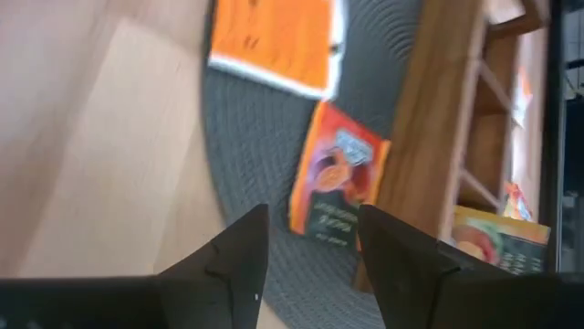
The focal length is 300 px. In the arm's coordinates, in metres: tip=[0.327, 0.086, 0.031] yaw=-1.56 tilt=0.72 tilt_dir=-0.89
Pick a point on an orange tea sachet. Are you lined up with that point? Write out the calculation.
Orange tea sachet: at (345, 150)
Spot straight below the gripper: (260, 208)
Offset right in the image ~ 0.054 m
Offset up in the image ~ 0.031 m
Image right, in the arm's axes = (cos(yaw), sin(yaw)) = (cos(-1.56), sin(-1.56)) = (0.011, -1.000)
Image up, in the arm's axes = (-sin(yaw), cos(yaw)) = (1.000, 0.011)
Move = offset right * image right + offset up * image up = 0.054 * (0.011, -1.000) + 0.031 * (1.000, 0.011) = (0.032, -0.054) m
Target = tip + move = (0.327, 0.086) + (0.032, -0.054) = (0.359, 0.032) m
Distance to move = sqrt(0.032**2 + (-0.054)**2) = 0.063 m
Lined up (within 0.02 m)? 0.063 >= 0.02, so no
